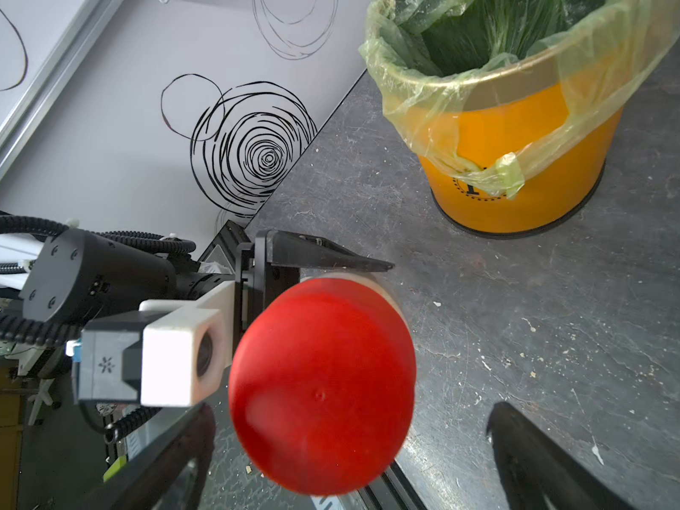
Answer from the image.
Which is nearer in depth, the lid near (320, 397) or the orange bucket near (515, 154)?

The lid, by the look of it.

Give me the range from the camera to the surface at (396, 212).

Close to 508 mm.

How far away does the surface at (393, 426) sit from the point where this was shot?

Estimated at 93 mm.

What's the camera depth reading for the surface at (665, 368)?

Looks like 279 mm.

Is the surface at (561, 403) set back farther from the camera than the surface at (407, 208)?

no

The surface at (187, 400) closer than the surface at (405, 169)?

yes

